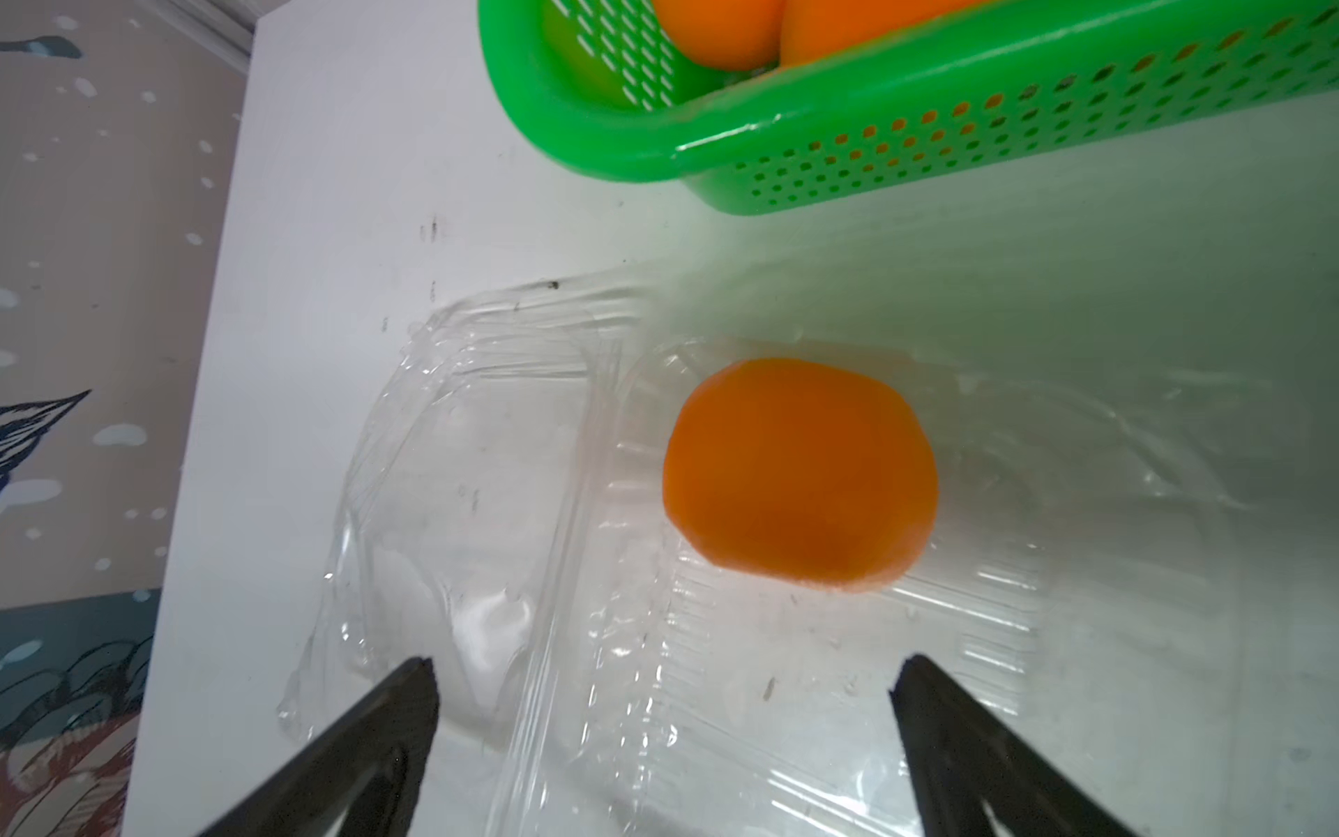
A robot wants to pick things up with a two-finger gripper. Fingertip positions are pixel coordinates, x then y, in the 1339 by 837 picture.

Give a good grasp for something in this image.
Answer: [[791, 612], [808, 340]]

